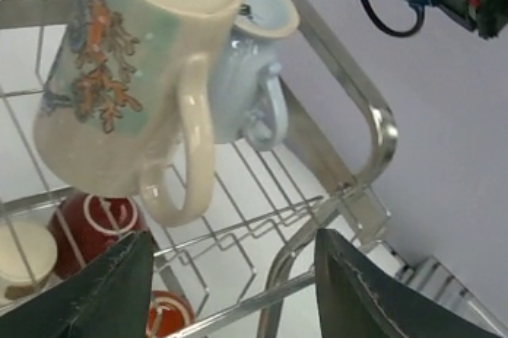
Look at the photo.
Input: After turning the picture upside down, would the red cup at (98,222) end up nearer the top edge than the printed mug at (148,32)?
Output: yes
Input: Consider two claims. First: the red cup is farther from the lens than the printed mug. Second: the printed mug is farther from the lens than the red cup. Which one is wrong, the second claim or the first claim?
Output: the second claim
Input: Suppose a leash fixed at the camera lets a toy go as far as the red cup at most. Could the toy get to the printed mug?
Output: yes
